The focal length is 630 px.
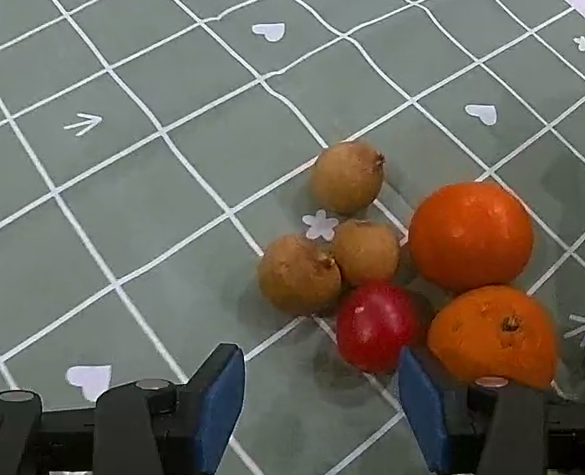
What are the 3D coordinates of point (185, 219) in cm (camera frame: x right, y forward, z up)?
(-3.9, 22.7, 0.6)

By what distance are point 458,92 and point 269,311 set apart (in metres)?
0.14

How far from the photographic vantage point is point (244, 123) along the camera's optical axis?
0.826 feet

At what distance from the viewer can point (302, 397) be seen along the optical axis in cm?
19.9

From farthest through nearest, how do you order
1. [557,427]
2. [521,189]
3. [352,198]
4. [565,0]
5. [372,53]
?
[565,0] → [372,53] → [521,189] → [352,198] → [557,427]

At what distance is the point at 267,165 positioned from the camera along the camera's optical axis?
0.796ft

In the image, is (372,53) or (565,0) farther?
(565,0)

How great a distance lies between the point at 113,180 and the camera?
23.2cm

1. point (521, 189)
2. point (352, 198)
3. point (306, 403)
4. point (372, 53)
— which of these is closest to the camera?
point (306, 403)

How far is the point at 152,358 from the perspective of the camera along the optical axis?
0.20m

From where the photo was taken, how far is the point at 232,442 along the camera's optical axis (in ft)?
0.62

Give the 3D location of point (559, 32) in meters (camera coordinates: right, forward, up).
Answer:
(0.147, 0.309, 0.113)

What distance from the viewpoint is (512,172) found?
25.4 centimetres

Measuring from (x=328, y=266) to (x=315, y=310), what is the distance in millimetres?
15

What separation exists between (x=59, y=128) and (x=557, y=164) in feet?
0.71

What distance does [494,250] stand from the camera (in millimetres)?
195

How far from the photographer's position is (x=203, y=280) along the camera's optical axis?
216 millimetres

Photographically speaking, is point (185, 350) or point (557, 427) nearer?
point (557, 427)

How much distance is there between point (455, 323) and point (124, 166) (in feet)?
0.45

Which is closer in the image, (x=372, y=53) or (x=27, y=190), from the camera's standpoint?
(x=27, y=190)

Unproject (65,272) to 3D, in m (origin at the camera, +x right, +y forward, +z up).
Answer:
(-0.080, 0.211, -0.013)

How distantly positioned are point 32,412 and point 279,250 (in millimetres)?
120

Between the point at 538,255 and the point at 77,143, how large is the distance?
0.622 feet
